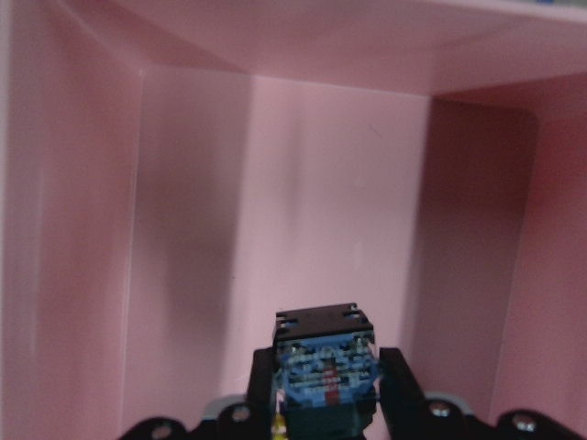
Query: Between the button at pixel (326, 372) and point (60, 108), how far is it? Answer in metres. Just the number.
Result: 0.141
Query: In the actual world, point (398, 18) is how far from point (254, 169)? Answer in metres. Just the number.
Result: 0.114
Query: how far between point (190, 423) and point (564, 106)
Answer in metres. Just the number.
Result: 0.267
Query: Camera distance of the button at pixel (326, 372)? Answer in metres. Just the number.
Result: 0.146
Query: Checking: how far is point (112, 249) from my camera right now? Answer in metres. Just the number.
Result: 0.221
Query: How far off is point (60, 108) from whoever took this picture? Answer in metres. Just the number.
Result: 0.164
